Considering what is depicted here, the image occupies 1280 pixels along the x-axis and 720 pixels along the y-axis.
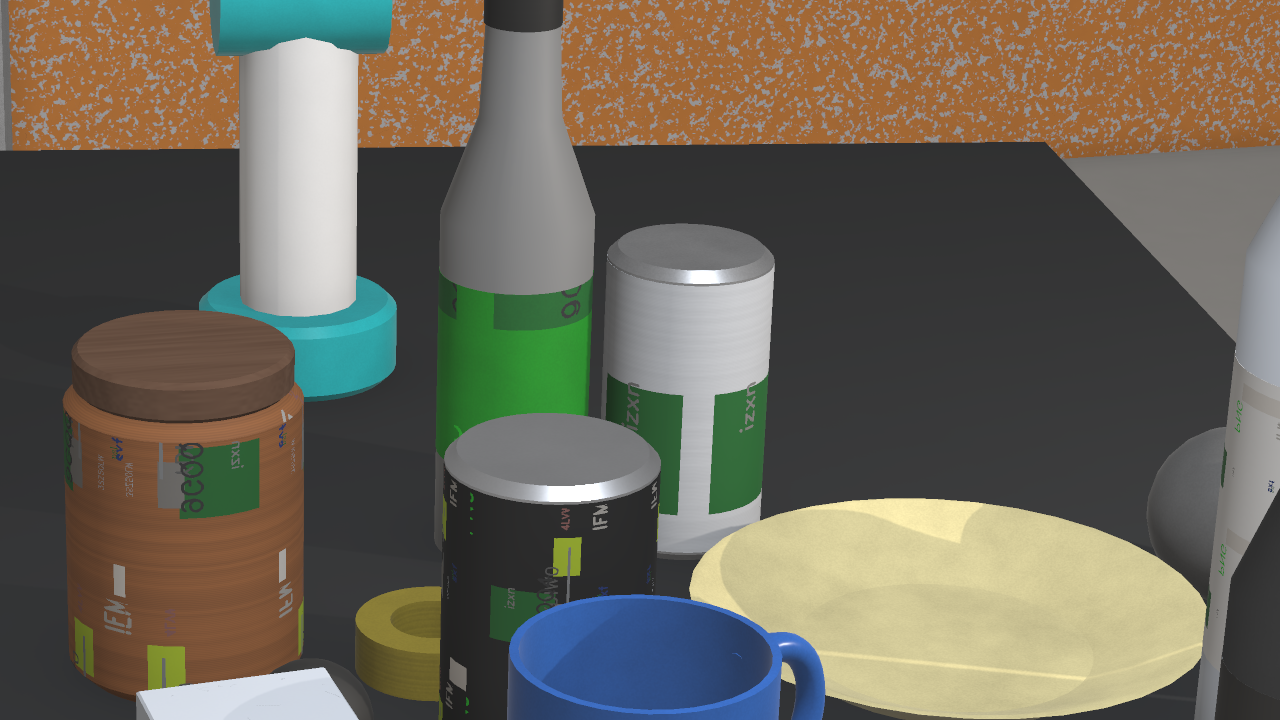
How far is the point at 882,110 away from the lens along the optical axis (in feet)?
13.113

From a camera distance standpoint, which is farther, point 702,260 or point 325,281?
point 325,281

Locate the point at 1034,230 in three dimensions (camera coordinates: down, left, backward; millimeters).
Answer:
(-68, -208, -1701)

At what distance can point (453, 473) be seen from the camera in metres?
1.083

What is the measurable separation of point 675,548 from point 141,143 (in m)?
2.522

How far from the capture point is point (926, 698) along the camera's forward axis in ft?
3.831

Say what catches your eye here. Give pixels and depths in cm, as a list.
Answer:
- jar (183, 501): 111.2 cm

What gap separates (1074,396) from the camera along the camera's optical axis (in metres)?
1.473

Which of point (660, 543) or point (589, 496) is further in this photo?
point (660, 543)

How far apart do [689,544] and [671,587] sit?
0.025 meters

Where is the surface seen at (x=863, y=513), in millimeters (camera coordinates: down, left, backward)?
(61, -89, -1284)

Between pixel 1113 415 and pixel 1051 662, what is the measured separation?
0.274m

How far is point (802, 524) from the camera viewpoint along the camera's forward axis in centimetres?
127.2

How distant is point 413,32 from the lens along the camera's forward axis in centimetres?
376.6

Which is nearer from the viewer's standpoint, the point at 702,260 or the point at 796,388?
the point at 702,260

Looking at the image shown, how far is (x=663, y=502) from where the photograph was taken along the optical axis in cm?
127.1

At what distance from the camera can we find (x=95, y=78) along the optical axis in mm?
3664

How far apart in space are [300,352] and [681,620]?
0.411 m
